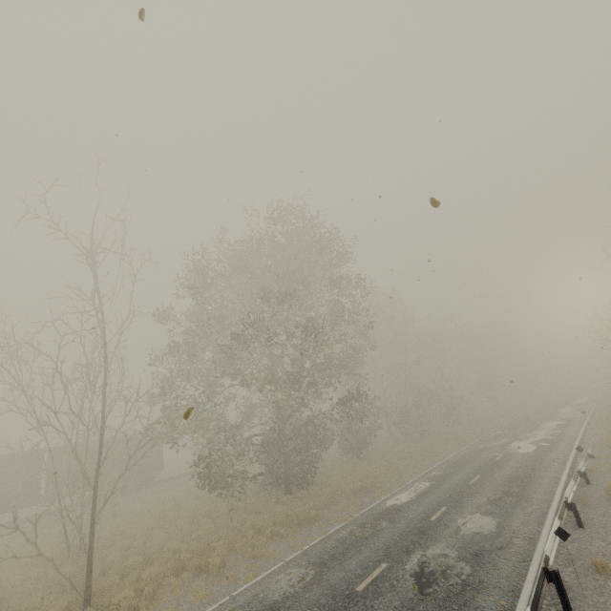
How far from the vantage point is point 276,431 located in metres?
20.3

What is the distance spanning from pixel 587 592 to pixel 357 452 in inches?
793

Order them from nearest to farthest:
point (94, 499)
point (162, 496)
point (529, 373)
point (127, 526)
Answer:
point (94, 499)
point (127, 526)
point (162, 496)
point (529, 373)

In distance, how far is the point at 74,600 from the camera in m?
10.7

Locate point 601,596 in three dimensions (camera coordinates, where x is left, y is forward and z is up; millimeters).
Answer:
(-6879, 7090, -6746)

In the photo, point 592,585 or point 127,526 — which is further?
point 127,526

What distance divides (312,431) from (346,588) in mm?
14062

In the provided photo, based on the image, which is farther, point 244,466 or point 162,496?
point 162,496

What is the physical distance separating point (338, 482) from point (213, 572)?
11.0 meters

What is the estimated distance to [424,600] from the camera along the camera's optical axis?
7.52 metres

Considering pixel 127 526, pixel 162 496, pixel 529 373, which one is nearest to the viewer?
pixel 127 526

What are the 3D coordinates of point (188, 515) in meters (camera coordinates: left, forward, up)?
(6.96, 18.19, -12.48)

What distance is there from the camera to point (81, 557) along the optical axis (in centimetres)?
1348

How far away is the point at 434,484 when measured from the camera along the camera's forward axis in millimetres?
16438

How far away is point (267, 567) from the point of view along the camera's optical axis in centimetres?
1102

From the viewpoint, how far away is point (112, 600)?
9.95 metres

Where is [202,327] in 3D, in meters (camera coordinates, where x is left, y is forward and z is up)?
(6.10, 18.17, -1.33)

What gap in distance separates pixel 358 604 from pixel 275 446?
11.9 meters

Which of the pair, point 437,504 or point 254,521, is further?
point 254,521

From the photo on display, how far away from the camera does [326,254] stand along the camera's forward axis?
18.5 metres

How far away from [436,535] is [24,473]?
2858cm

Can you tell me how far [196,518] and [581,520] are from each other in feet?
60.5
